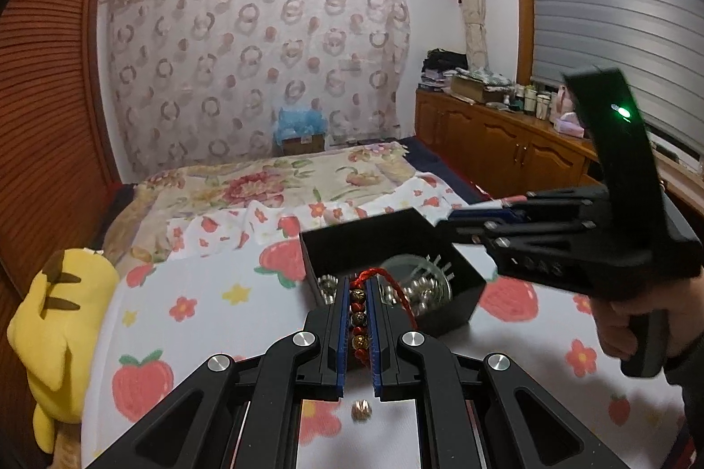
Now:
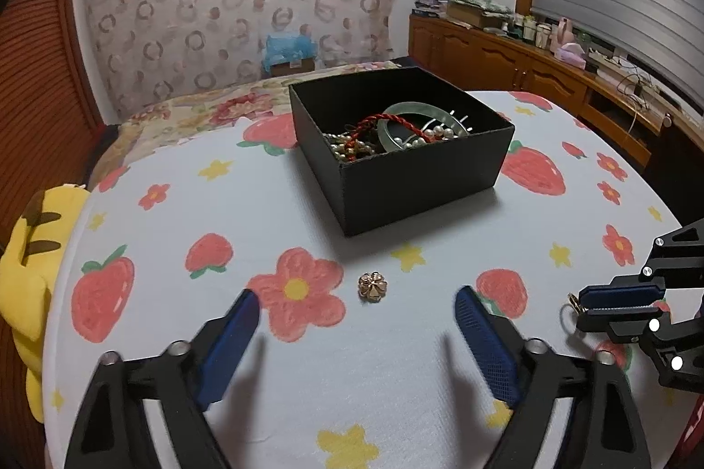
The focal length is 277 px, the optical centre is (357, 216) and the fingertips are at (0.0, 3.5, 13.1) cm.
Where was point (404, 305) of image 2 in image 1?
[383, 424]
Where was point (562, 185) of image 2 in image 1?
[535, 308]
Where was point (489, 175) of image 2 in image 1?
[462, 318]
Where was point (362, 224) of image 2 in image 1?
[356, 363]
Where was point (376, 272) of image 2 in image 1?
[365, 401]
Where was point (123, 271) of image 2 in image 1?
[162, 373]
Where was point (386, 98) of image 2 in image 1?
[383, 241]
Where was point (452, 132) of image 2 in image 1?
[435, 283]
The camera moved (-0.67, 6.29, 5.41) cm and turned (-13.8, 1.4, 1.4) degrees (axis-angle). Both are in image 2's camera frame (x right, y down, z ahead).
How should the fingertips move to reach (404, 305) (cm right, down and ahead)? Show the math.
In image 1: (383, 424)
Lens distortion: too large to triangulate
Estimated depth ≈ 14.0 cm
Right of the camera ≈ 2.5 cm
Down from the camera ≈ 4.7 cm
From the fingertips = (right, down, depth) − fingertips = (2.5, 4.7, 14.0) − (0.0, 3.5, 13.1) = (2.5, 1.2, 0.9) cm
Would the fingertips close on that exact spot? maybe
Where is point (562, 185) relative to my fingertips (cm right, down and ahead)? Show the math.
In image 1: (535, 308)
Lens distortion: too large to triangulate
Estimated depth ≈ 20.8 cm
Right of the camera ≈ 19.4 cm
Down from the camera ≈ -3.0 cm
From the fingertips = (right, down, depth) − fingertips = (19.4, -3.0, 20.8) − (0.0, 3.5, 13.1) = (19.4, -6.5, 7.7) cm
Would the fingertips close on that exact spot? no
